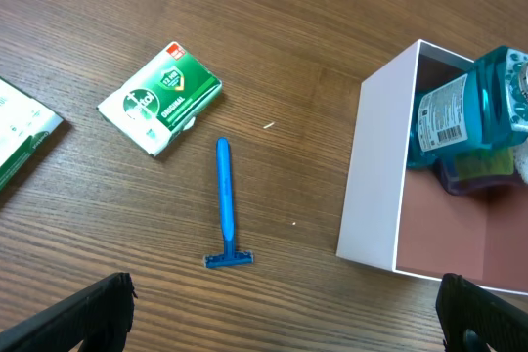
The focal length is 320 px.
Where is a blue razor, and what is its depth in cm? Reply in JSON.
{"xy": [233, 258], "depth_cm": 27.6}
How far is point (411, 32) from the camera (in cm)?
38.0
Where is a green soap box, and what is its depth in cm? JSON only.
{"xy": [153, 108], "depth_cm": 25.5}
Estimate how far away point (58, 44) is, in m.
0.266
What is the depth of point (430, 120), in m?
0.296
